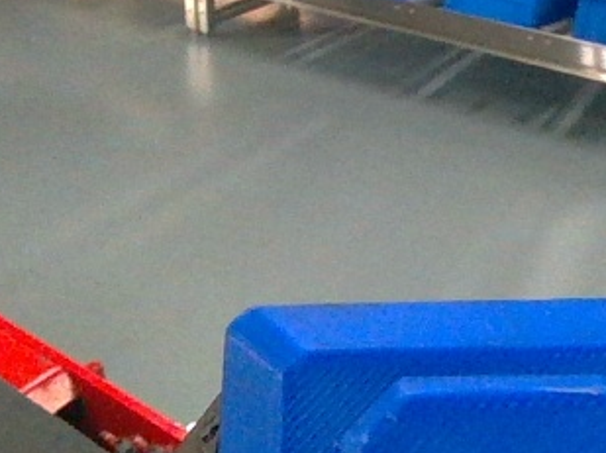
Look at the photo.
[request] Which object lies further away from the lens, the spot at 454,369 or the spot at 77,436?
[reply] the spot at 77,436
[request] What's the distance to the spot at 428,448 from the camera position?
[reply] about 6.4 centimetres
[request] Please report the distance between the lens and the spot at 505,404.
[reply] about 6.5 centimetres
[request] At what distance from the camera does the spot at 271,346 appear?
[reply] about 7.0 centimetres
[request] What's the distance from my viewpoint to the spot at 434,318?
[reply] about 7.1 centimetres
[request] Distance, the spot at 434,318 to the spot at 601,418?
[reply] about 1.7 centimetres
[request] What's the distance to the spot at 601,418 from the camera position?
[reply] about 6.5 centimetres
